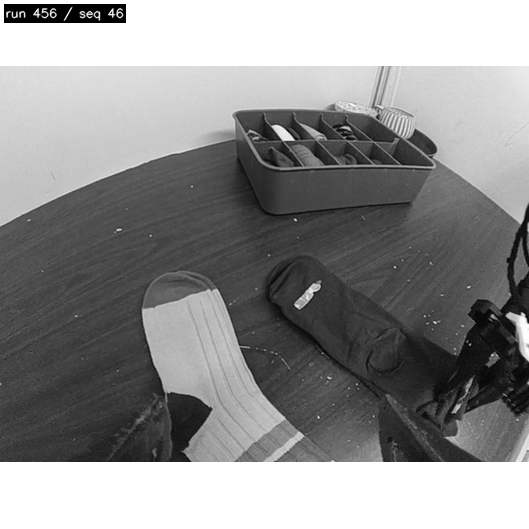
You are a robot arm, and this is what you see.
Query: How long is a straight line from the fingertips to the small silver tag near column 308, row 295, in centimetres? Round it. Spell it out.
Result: twenty centimetres
